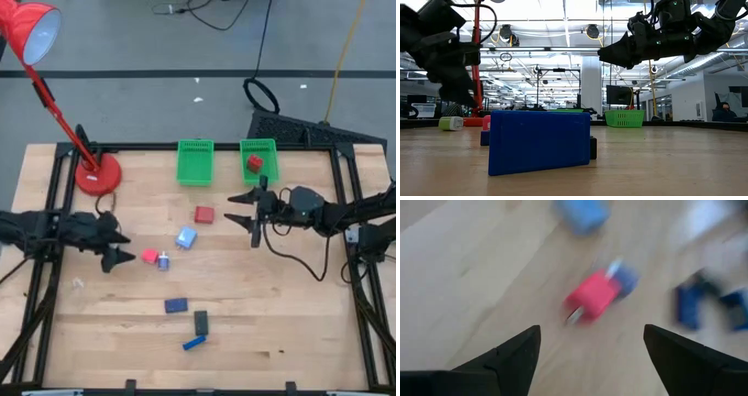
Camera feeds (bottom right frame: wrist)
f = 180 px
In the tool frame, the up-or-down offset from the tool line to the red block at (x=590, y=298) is 8 millimeters up.
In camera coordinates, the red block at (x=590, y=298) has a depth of 142 millimeters.
